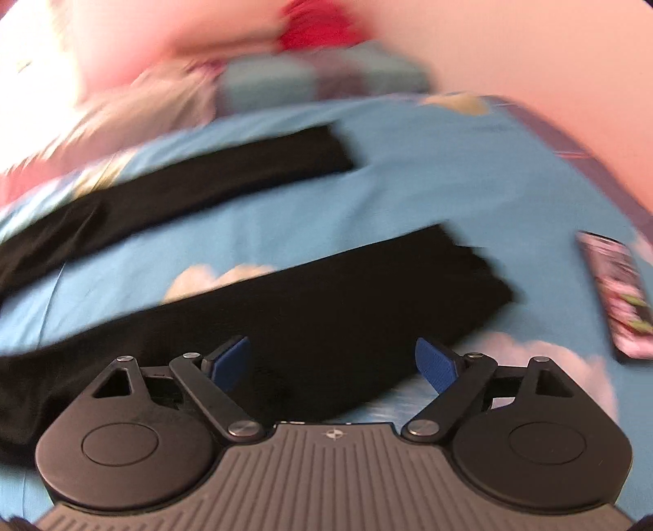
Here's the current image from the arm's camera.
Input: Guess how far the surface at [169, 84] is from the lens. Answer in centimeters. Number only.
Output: 71.6
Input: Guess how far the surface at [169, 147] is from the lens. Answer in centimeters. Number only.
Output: 36.9
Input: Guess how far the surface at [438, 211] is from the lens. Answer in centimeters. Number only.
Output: 25.2
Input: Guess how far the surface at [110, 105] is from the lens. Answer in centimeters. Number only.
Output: 68.3
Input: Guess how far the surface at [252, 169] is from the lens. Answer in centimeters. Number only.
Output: 30.9
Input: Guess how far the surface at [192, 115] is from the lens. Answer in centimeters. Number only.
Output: 68.6
